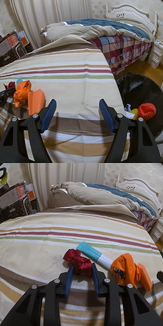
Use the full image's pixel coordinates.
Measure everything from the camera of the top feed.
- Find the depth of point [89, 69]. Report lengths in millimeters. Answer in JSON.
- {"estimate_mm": 195}
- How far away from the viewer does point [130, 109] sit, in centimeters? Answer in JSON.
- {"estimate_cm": 27.3}
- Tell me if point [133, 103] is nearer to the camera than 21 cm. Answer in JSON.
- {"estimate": false}
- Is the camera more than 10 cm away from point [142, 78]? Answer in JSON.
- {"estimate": true}
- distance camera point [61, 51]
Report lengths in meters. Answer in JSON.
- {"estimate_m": 0.286}
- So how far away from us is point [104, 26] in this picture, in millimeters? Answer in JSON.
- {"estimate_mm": 394}
